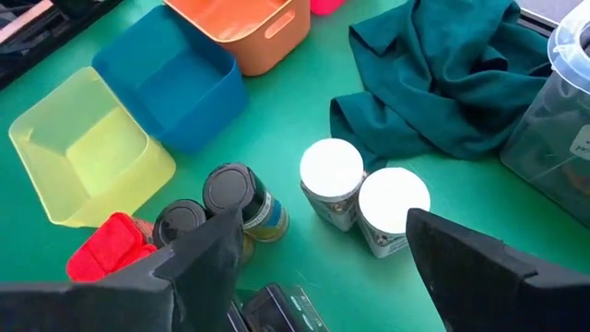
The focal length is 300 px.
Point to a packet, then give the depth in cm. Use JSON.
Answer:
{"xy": [112, 248], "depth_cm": 25.3}

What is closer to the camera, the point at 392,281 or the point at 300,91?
the point at 392,281

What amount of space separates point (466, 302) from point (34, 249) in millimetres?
485

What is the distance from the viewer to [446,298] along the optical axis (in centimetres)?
8.4

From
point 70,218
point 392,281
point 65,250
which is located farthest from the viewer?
point 65,250

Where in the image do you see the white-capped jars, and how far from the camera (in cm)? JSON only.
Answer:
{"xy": [361, 192], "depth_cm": 20.2}

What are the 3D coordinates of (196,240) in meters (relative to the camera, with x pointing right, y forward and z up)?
(-0.026, 0.077, -0.019)

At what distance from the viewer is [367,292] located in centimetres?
27.4

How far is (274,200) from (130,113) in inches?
7.96

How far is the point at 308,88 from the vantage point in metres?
0.38

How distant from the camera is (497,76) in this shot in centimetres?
26.1

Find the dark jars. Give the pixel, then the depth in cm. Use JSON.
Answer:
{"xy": [230, 192], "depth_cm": 22.6}

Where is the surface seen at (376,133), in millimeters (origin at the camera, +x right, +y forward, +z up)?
(80, 300, 35)

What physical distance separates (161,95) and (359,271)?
0.36 meters

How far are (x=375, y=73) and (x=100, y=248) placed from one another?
0.34 m

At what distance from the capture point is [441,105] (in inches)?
11.32

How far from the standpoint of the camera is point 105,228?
0.862ft

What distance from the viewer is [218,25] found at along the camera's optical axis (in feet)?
1.53

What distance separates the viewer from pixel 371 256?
0.939ft
